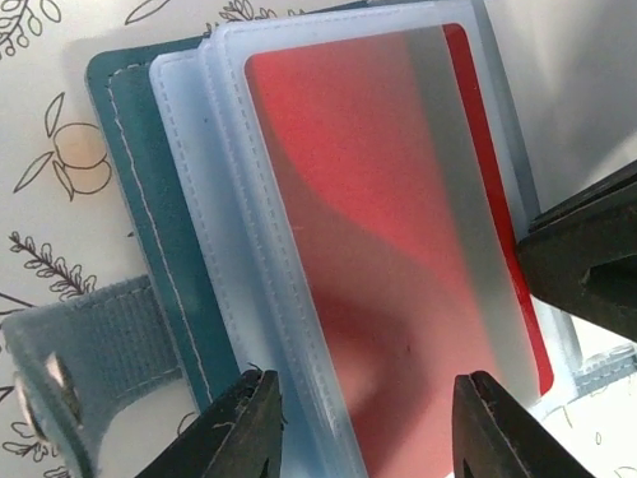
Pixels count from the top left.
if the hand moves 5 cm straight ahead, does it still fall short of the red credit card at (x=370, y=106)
No.
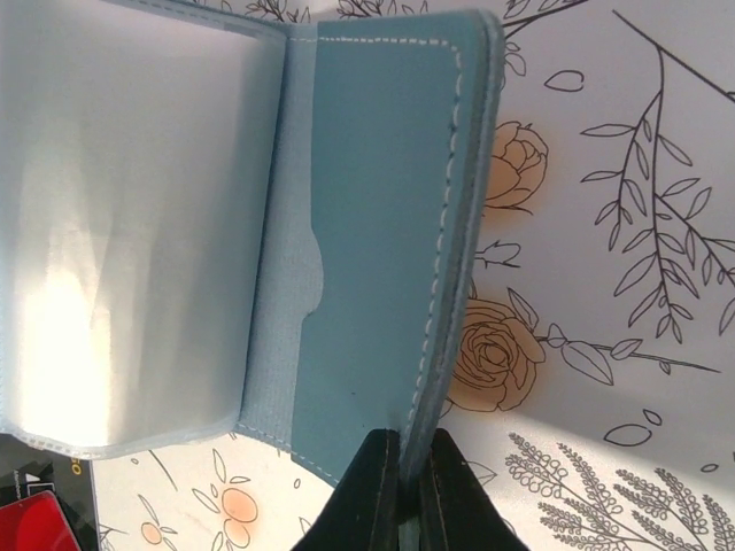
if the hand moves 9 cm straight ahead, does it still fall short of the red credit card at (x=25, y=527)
No.
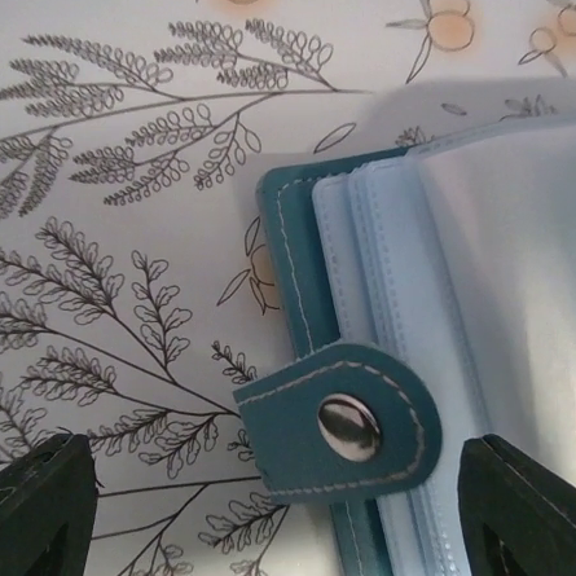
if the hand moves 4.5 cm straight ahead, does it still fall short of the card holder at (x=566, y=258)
No.
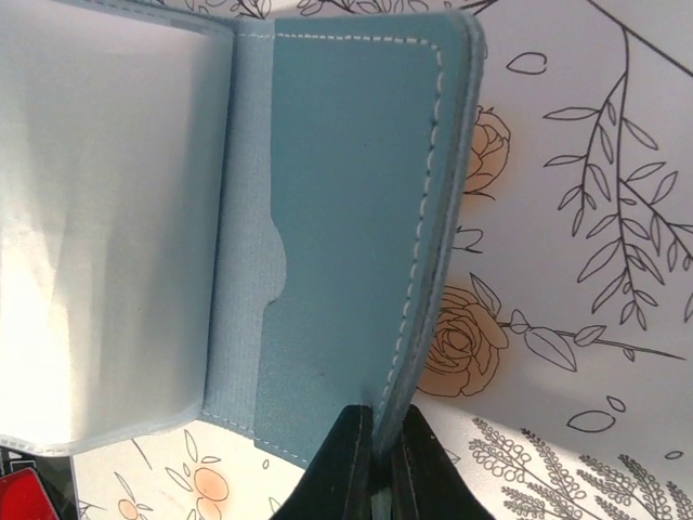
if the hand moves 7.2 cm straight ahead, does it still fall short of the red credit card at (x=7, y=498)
No.
